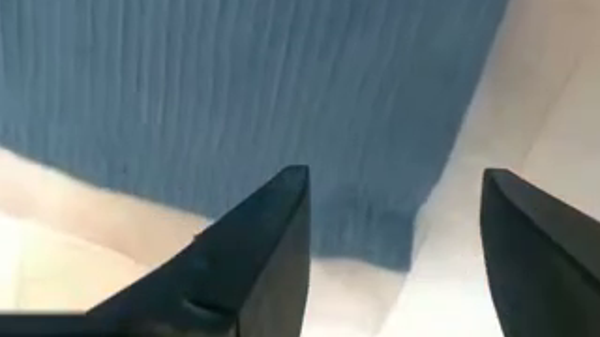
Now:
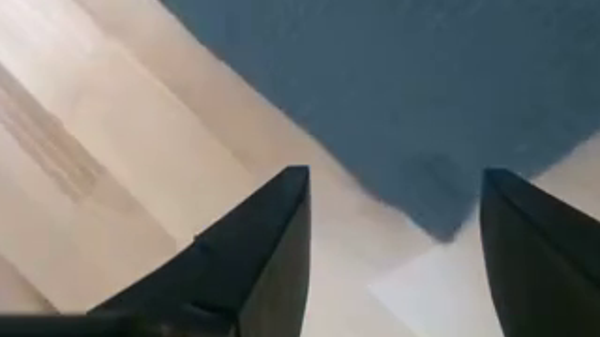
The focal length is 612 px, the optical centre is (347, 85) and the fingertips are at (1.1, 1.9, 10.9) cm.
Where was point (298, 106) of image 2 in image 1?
[212, 199]
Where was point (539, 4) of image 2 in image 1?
[354, 2]
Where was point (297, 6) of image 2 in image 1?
[157, 110]
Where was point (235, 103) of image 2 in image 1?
[159, 230]
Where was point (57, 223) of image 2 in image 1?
out of view
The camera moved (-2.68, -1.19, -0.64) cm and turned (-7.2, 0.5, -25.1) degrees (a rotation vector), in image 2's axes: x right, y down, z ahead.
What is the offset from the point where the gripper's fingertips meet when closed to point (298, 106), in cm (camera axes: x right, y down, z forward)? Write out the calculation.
Match in image 1: (212, 199)
Lens distortion: small
Without the rotation = (212, 199) rotated by (7.2, -0.5, 25.1) degrees = (189, 55)
Shift in x = 189 - 298 = -109 px
Pixels from centre = 189 - 347 = -158 px
Depth = (focal length * move right - pixels from centre * move ahead) / shift = (612 * (-2.68) - (-158) * (-0.64)) / (-109) = (-1640.16 - 101.12) / (-109) = -1741.28 / (-109) = 16.0 cm
Right of the camera = (x - centre x) * depth / focal length = (298 - 347) * 16.0 / 612 = -1.3 cm
Down from the camera = (y - centre y) * depth / focal length = (106 - 85) * 16.0 / 612 = 0.5 cm
From the fingertips = (right, down, depth) - fingertips = (-1.3, 0.5, 16.0) - (1.1, 1.9, 10.9) = (-2.4, -1.4, 5.1) cm
Would the fingertips close on that exact spot? no
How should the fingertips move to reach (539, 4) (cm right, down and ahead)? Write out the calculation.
Match in image 1: (354, 2)
Lens distortion: small
Without the rotation = (354, 2) rotated by (7.2, -0.5, 25.1) degrees = (401, -66)
Shift in x = 401 - 539 = -138 px
Pixels from centre = 401 - 347 = 54 px
Depth = (focal length * move right - pixels from centre * move ahead) / shift = (612 * (-2.68) - 54 * (-0.64)) / (-138) = (-1640.16 - (-34.56)) / (-138) = -1605.6 / (-138) = 11.6 cm
Right of the camera = (x - centre x) * depth / focal length = (539 - 347) * 11.6 / 612 = 3.6 cm
Down from the camera = (y - centre y) * depth / focal length = (4 - 85) * 11.6 / 612 = -1.5 cm
From the fingertips = (right, down, depth) - fingertips = (3.6, -1.5, 11.6) - (1.1, 1.9, 10.9) = (2.5, -3.4, 0.7) cm
Would the fingertips close on that exact spot? no
